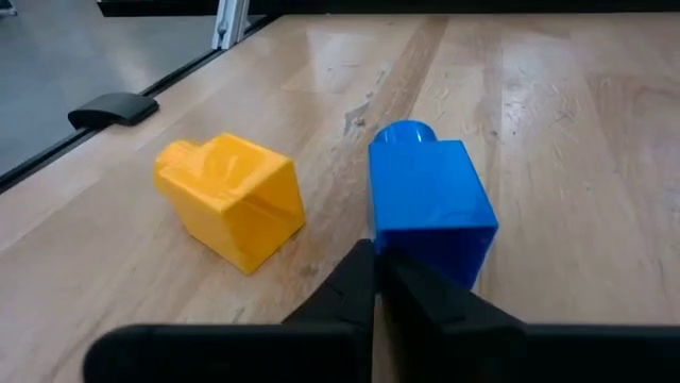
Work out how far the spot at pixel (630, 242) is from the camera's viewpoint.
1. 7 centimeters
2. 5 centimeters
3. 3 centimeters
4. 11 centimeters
4.
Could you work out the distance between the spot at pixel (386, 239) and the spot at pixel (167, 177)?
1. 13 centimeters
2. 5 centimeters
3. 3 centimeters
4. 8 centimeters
4.
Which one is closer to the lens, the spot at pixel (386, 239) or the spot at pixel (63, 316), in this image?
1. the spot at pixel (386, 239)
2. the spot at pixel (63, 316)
1.
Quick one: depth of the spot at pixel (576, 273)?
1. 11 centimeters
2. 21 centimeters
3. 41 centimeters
1.
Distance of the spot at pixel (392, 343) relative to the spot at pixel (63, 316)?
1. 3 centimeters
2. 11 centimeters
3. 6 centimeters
2.
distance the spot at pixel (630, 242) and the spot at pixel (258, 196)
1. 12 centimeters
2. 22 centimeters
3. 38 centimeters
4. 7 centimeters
1.
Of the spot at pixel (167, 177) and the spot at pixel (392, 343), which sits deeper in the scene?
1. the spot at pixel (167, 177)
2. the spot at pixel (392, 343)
1.
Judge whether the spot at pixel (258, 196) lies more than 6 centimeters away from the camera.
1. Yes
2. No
1.
